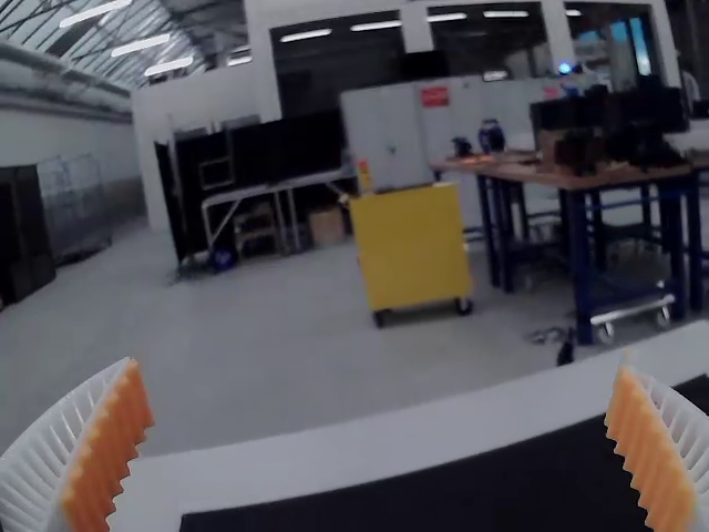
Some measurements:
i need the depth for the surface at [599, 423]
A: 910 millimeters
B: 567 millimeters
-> A
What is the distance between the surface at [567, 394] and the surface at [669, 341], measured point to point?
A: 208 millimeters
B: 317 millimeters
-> B
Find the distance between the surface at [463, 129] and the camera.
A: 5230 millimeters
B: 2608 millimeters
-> A
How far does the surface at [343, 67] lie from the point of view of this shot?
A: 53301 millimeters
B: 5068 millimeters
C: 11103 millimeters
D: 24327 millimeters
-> B
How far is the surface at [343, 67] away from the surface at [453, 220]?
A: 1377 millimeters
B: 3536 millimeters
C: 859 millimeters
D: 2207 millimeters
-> D
